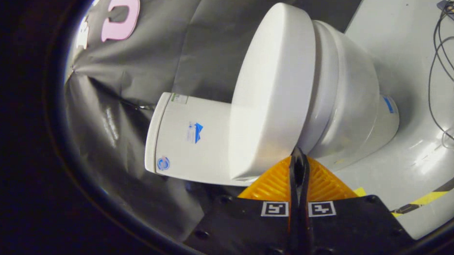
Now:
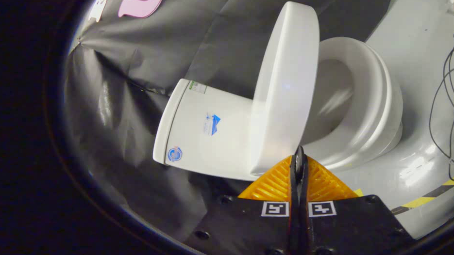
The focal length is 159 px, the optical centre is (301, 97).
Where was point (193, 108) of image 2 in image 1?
[176, 119]
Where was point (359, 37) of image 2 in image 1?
[339, 25]
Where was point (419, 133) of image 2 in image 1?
[420, 118]
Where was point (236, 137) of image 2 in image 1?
[219, 143]
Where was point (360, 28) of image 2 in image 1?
[338, 16]
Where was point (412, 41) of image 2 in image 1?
[395, 19]
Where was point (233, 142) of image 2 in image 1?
[217, 148]
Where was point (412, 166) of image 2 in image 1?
[417, 157]
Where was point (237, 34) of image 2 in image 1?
[211, 41]
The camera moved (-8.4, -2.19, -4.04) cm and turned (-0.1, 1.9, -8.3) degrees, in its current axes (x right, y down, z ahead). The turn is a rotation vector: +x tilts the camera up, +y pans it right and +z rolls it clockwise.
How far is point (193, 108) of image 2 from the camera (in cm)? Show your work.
Match in image 1: (176, 119)
Lens distortion: too large to triangulate
Estimated depth ≈ 42.4 cm
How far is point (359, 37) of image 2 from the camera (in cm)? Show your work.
Match in image 1: (339, 25)
Lens distortion: too large to triangulate
Estimated depth ≈ 75.1 cm
